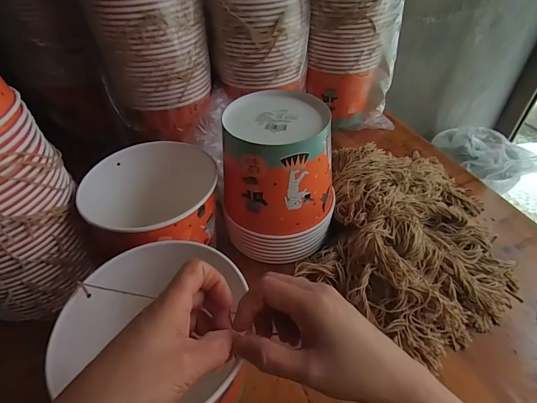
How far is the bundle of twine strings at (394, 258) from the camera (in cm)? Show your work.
Edge pixels: (332, 164), (520, 299)
Physical span ≈ 32.3 cm
Apparent span = √((520 - 332)² + (299 - 164)²) = 231 px
Focal length ≈ 330 px
Distance = focal length × physical span / apparent span = 330 × 32.3 / 231 = 46.1 cm
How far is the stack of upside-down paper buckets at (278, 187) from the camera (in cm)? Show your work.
Edge pixels: (277, 89), (279, 264)
Physical span ≈ 23.7 cm
Apparent span = √((279 - 277)² + (264 - 89)²) = 175 px
Distance = focal length × physical span / apparent span = 330 × 23.7 / 175 = 44.7 cm
